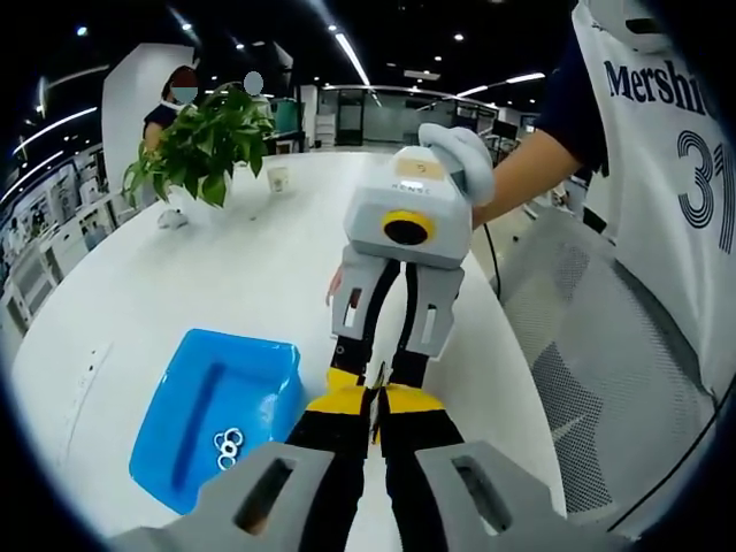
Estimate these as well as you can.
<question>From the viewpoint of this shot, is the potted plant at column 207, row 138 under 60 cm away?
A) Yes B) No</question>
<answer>A</answer>
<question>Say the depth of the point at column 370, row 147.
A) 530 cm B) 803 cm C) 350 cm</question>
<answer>A</answer>
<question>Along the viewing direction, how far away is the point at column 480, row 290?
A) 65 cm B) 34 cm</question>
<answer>B</answer>
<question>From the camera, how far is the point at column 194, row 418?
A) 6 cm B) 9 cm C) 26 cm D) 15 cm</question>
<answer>D</answer>
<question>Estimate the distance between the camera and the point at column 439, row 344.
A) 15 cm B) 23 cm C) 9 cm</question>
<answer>A</answer>
